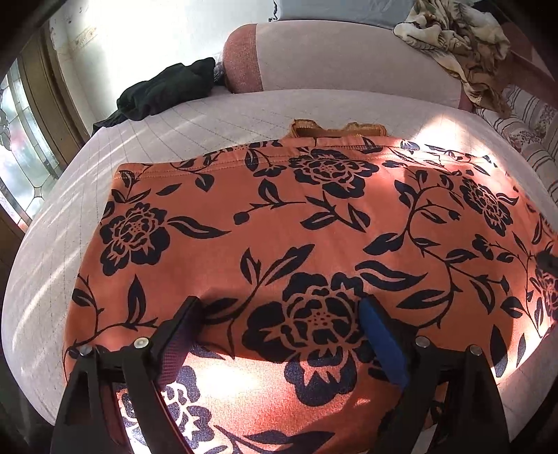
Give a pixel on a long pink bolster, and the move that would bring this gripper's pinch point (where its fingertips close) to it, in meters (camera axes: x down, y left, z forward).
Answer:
[342, 59], offset (-0.483, -0.160, 0.247)

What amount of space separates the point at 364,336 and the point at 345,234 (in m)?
0.06

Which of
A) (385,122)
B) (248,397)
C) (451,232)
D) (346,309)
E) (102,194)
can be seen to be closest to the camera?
(248,397)

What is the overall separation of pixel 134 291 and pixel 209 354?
0.221 feet

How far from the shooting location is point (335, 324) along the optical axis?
97mm

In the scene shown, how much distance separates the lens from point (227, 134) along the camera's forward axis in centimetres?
27.8

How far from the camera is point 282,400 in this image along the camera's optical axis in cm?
7.5

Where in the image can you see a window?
(21,147)

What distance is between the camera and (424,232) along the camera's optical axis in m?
0.12

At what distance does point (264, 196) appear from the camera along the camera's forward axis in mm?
158

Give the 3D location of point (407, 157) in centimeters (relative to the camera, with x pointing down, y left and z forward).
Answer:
(-8.5, -13.6, 18.3)

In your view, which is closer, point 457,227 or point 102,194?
point 457,227

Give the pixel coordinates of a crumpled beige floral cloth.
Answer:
(460,38)

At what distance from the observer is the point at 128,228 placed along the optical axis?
14.4cm

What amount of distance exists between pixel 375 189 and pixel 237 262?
0.387 ft

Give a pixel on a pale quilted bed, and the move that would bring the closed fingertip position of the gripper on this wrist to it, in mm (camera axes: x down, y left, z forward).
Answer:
(195,119), offset (-263, 159, 210)

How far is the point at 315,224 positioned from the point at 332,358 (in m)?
0.08

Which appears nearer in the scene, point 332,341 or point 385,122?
point 332,341

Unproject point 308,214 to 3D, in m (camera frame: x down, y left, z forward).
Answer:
(-0.016, -0.020, 0.143)

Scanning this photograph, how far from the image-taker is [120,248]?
132 mm

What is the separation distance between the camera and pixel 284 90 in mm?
414

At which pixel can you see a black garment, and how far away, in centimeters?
(164,91), 35.8 centimeters
